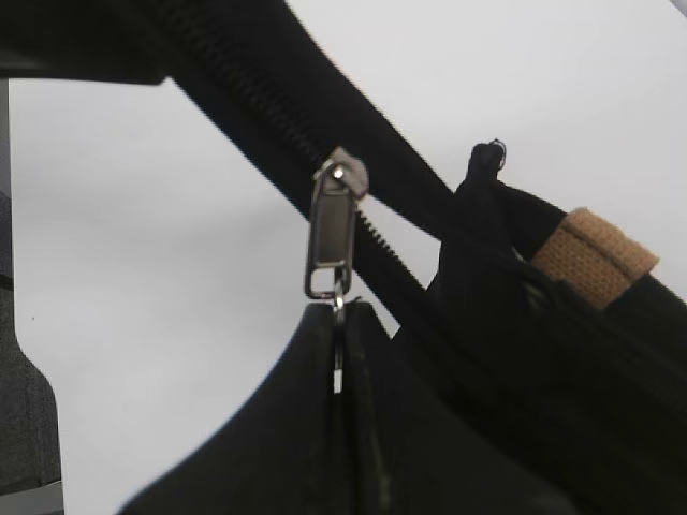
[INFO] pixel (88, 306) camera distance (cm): 37
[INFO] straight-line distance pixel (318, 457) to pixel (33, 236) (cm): 41
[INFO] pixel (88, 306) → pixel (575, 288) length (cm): 32
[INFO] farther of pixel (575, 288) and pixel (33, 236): pixel (33, 236)
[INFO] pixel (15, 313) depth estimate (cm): 38
